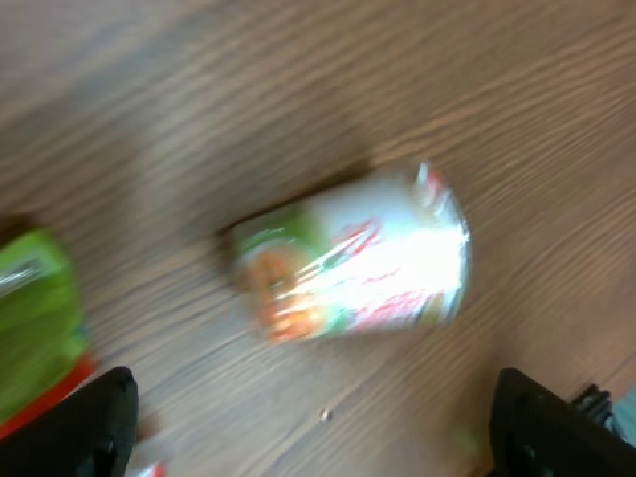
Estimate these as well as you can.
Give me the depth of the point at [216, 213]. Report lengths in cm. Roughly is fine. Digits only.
26
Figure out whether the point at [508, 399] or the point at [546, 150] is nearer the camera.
point at [508, 399]
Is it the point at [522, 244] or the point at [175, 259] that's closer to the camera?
point at [175, 259]
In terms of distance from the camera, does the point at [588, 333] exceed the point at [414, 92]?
yes
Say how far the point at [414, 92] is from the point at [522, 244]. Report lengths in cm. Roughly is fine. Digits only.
18
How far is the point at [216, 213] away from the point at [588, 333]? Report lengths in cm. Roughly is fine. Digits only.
42
